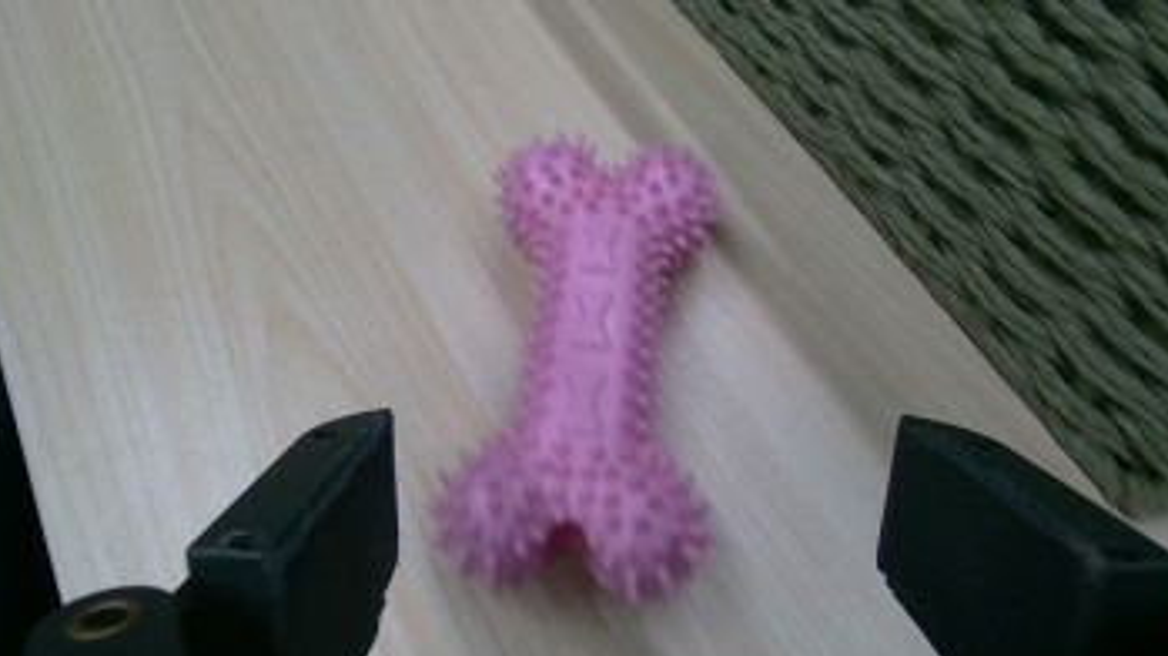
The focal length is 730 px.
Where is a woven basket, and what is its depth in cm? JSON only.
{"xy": [1045, 132], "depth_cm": 15.3}
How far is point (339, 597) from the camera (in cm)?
7.8
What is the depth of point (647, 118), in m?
0.229
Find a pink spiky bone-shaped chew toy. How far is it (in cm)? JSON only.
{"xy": [570, 483], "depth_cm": 15.0}
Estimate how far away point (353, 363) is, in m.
0.194
